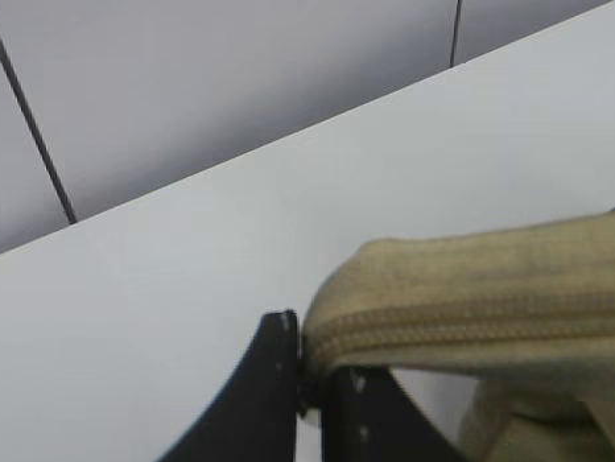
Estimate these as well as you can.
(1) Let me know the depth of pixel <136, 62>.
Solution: 0.459 m
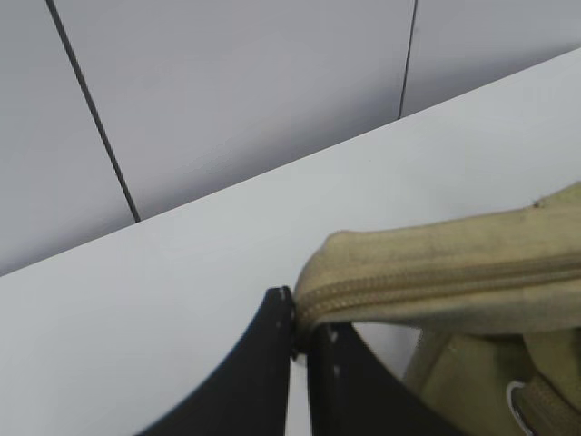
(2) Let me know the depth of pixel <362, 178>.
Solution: 0.494 m
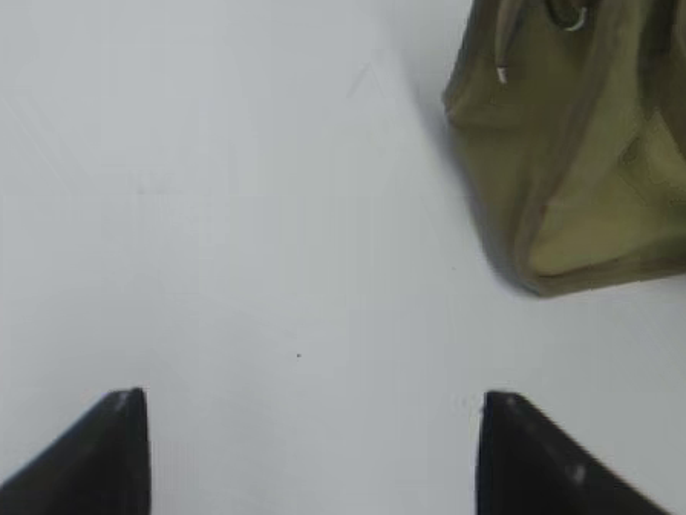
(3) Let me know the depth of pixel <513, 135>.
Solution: 0.434 m
